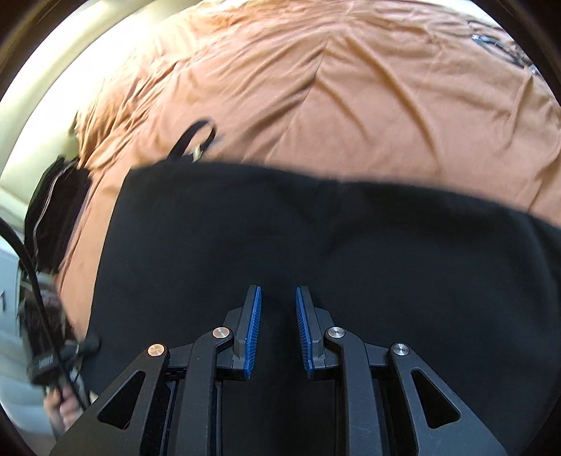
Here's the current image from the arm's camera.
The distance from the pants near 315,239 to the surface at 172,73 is 50.7 centimetres.
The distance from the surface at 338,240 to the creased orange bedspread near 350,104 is 14.3 centimetres.
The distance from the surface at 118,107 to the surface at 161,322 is 59.3 centimetres.
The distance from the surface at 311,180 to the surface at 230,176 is 5.8 centimetres.
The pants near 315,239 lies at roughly 12.8 centimetres from the camera.
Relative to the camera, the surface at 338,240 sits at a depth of 12.3 centimetres.
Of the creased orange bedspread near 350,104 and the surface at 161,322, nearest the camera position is the surface at 161,322.
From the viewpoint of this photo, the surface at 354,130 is 17.2 centimetres away.
